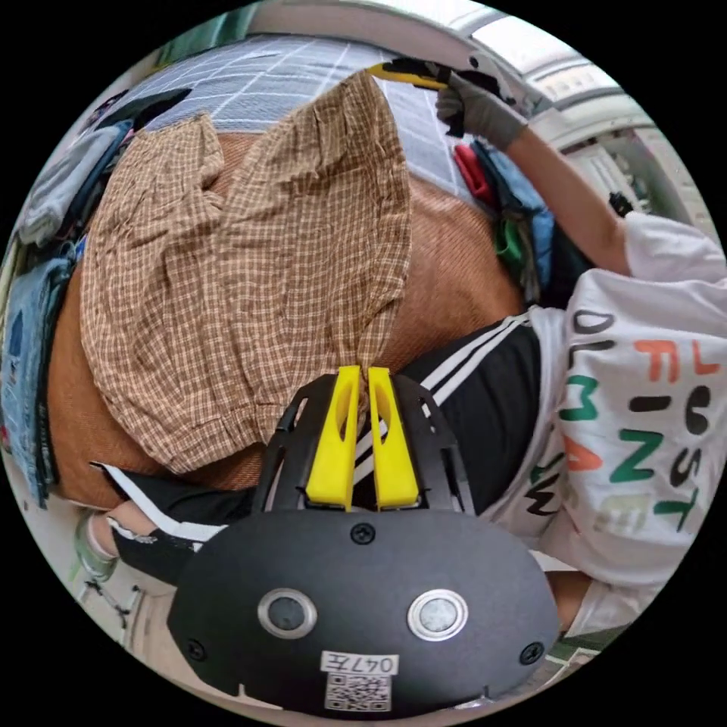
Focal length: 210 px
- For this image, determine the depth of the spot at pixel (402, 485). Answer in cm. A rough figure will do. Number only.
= 6
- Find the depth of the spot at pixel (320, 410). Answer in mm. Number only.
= 91
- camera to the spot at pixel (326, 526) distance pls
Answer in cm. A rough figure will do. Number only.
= 5
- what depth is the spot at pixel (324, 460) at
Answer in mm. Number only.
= 72
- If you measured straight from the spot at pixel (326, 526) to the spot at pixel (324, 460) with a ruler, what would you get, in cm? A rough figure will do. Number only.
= 3
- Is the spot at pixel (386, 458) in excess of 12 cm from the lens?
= no
